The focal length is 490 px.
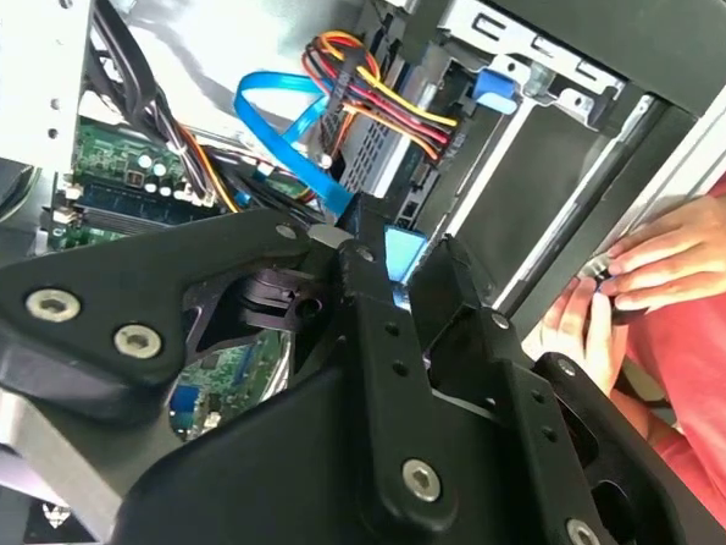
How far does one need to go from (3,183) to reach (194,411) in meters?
0.244

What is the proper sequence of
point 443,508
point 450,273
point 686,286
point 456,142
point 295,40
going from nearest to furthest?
1. point 443,508
2. point 450,273
3. point 456,142
4. point 295,40
5. point 686,286

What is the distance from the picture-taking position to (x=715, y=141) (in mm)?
430

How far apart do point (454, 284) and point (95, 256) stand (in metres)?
0.088

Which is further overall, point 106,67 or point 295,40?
point 295,40

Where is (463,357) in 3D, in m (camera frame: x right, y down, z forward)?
(0.023, 0.020, 0.113)

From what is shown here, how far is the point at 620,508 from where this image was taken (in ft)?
0.291

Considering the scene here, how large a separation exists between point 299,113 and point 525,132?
150 millimetres

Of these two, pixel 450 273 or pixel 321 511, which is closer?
pixel 321 511

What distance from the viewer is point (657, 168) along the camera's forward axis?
203mm

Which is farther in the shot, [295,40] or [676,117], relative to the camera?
[295,40]

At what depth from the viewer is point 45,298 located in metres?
0.066

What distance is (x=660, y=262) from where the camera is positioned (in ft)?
1.439

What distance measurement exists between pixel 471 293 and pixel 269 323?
0.177 ft

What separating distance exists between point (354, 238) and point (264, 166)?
17.7cm

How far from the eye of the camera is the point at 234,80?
31.3 centimetres

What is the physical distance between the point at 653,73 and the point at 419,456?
0.180 meters

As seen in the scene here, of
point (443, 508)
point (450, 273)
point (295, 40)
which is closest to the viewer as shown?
point (443, 508)

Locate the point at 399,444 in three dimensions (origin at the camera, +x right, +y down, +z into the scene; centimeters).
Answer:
(0.5, 2.3, 6.6)

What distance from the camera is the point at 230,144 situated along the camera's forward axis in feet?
1.093

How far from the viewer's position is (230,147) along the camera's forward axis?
0.333 metres

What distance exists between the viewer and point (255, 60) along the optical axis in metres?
0.309

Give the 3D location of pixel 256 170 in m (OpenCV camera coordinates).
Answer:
(-0.063, -0.061, 0.290)
